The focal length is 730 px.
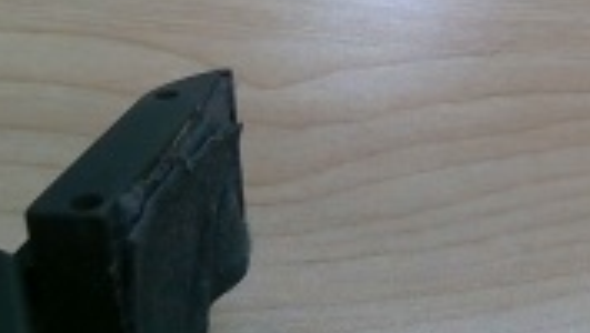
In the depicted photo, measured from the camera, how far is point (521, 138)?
0.510 ft

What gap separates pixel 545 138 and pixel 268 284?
71mm

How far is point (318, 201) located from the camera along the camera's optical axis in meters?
0.139

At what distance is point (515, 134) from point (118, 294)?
0.110 meters

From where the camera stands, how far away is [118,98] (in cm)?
14.8

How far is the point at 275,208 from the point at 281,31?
0.047m

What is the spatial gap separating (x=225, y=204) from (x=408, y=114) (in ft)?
0.237

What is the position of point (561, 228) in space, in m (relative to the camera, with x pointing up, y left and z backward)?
(-0.013, -0.054, -0.142)

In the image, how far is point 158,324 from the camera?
2.94 inches

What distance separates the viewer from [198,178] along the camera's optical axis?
84 mm

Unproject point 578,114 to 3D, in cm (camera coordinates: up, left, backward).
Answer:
(1.2, -6.7, -16.2)

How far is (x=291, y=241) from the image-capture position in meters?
0.134

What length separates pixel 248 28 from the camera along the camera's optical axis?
0.540 ft

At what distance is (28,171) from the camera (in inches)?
5.36

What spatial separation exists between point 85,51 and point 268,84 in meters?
0.037

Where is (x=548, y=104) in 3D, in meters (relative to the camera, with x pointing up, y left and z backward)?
(0.014, -0.059, -0.163)

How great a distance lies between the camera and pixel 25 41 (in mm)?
154

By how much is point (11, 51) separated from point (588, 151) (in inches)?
4.82
